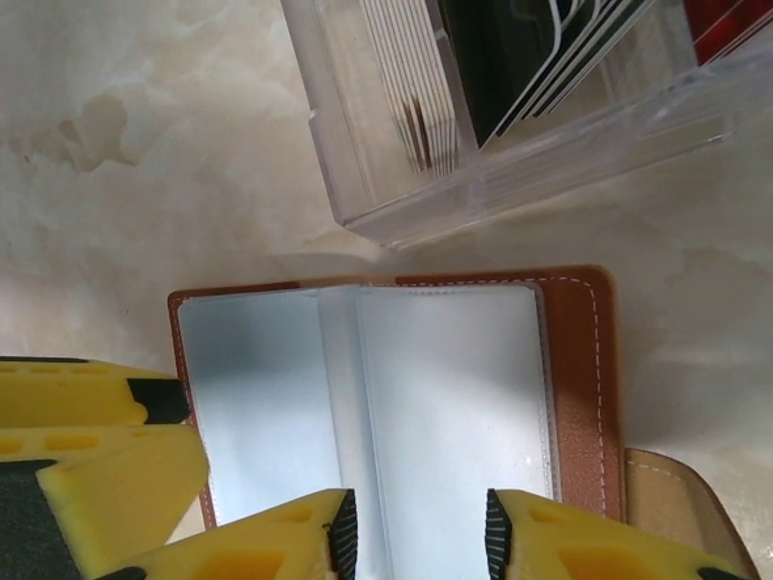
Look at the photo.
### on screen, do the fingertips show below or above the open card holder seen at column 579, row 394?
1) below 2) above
1)

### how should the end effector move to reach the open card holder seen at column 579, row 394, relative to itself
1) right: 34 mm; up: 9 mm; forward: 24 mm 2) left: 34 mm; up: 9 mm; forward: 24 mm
1)

